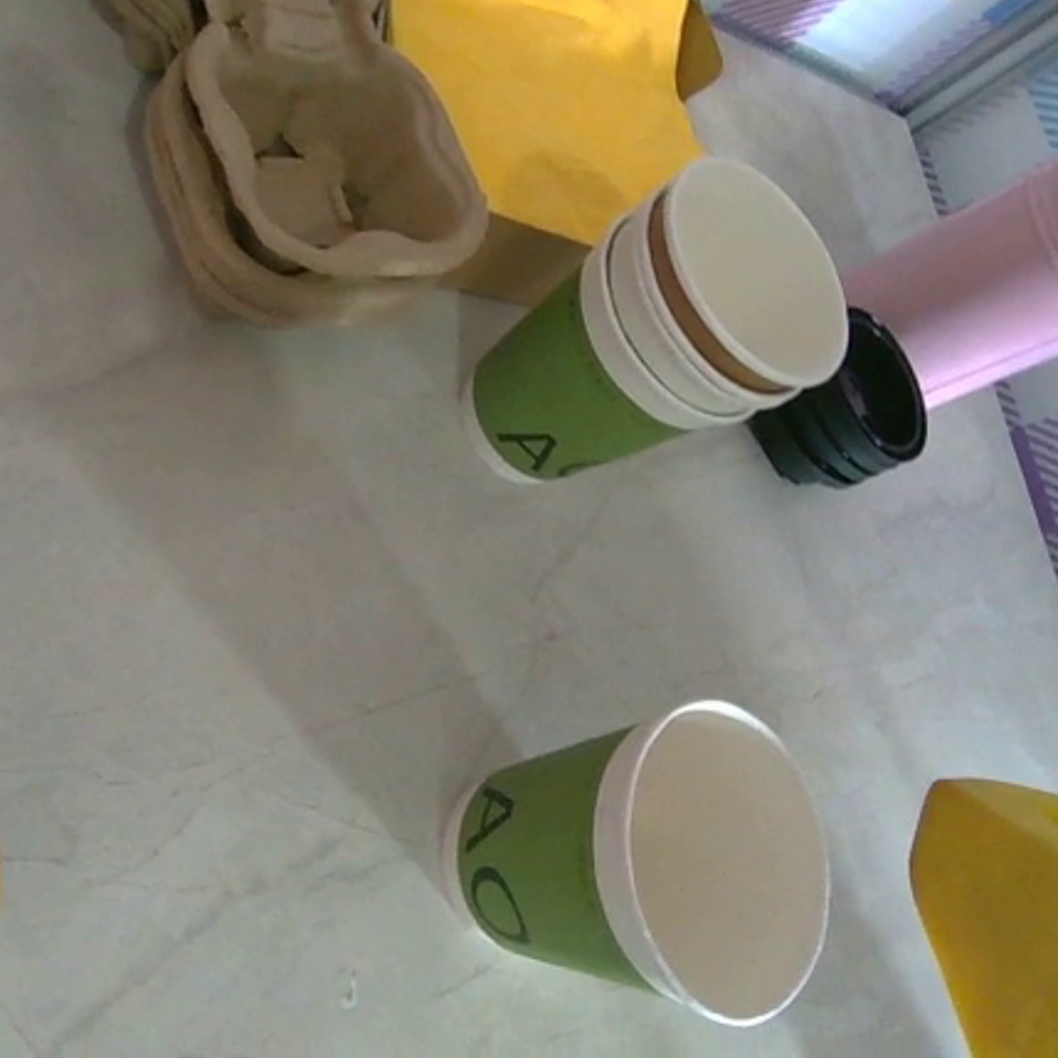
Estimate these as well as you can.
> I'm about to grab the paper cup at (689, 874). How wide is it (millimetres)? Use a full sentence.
From the image, the width of the paper cup at (689, 874) is estimated at 116 mm.
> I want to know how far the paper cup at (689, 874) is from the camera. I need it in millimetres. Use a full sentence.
The paper cup at (689, 874) is at a depth of 318 mm.
